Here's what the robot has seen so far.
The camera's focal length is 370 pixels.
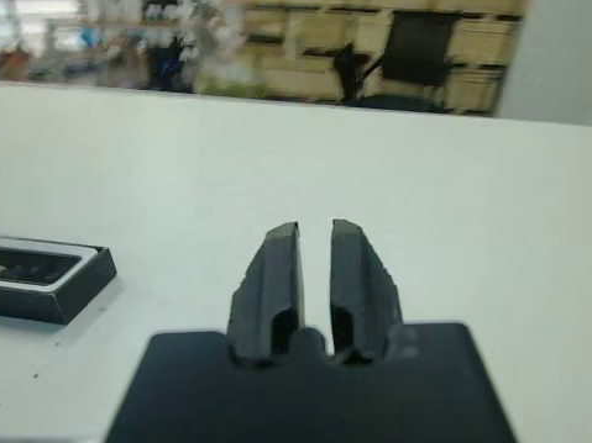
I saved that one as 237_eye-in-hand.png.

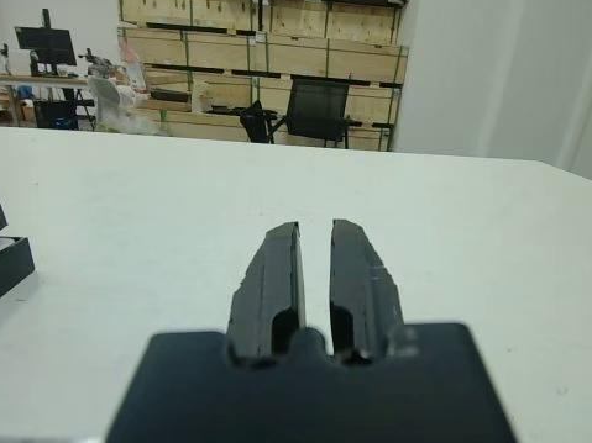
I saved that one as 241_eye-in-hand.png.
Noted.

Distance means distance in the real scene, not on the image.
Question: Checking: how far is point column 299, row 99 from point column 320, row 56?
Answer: Around 44.3 centimetres.

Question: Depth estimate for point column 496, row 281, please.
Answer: Around 23.6 centimetres.

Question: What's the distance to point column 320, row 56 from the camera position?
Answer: Around 285.2 centimetres.

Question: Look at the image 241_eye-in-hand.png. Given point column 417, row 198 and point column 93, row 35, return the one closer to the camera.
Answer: Point column 417, row 198.

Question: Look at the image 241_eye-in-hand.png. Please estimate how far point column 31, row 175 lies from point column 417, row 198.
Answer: Around 44.0 centimetres.

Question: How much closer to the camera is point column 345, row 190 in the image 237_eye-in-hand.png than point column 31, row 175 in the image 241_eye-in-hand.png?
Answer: 5.8 centimetres.

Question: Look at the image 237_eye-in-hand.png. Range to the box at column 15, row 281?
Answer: Around 21.1 centimetres.

